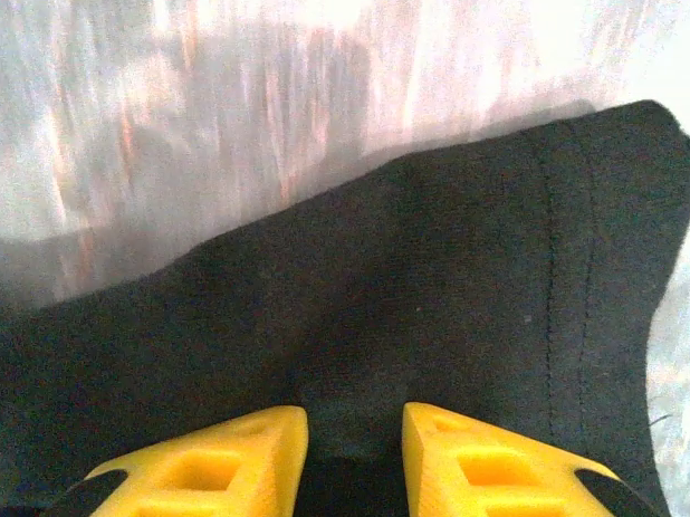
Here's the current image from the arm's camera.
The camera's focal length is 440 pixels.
What's the depth of the point at (x=433, y=125) in this frame?
8 centimetres

What's the depth of the point at (x=571, y=13) in this frame?
7 centimetres

What's the depth of the point at (x=132, y=324) in this frame?
8 centimetres

What's the depth of the point at (x=141, y=24) in this frame?
6 centimetres

